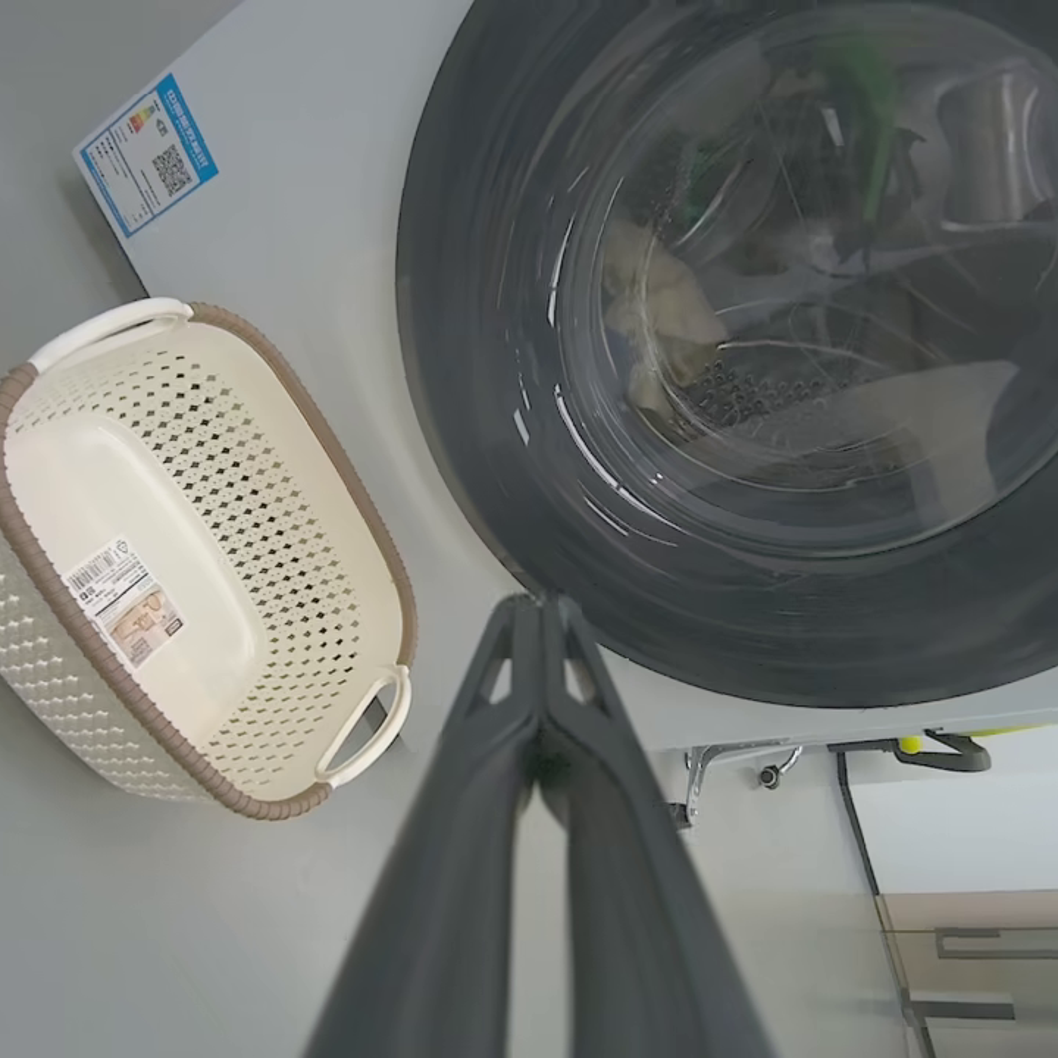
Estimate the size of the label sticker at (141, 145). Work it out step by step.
Actual span ≈ 6.9 cm
Edges: (120, 116), (180, 199)
Apparent span = sqrt((180 - 120)^2 + (199 - 116)^2) = 102 px
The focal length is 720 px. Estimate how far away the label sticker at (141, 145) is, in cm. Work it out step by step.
Depth = focal length * actual span / apparent span = 720 * 6.9 / 102 = 48.7 cm
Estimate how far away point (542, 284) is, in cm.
43.9
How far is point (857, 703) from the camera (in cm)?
44.9
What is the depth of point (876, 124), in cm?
36.6
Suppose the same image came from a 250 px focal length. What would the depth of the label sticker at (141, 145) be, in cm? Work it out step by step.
Depth = focal length * actual span / apparent span = 250 * 6.9 / 102 = 16.9 cm
